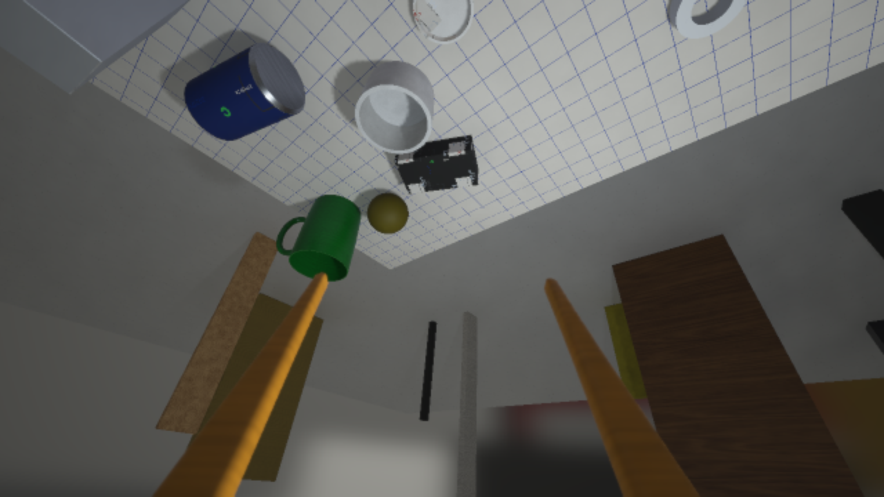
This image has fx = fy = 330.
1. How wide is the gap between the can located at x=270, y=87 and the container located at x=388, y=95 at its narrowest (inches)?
2.6 inches
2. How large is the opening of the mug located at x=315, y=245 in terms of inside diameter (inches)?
3.5 inches
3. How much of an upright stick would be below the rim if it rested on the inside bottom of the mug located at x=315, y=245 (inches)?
4.5 inches
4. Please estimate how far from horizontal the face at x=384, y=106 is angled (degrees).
1°
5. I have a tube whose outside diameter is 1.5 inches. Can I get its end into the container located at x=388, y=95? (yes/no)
yes
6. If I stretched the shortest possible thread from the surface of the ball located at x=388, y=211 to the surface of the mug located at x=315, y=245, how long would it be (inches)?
1.2 inches
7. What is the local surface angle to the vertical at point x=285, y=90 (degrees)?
0°
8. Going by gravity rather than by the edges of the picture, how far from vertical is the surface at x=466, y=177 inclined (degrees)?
90°
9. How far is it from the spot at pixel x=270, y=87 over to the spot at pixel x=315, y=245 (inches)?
8.7 inches
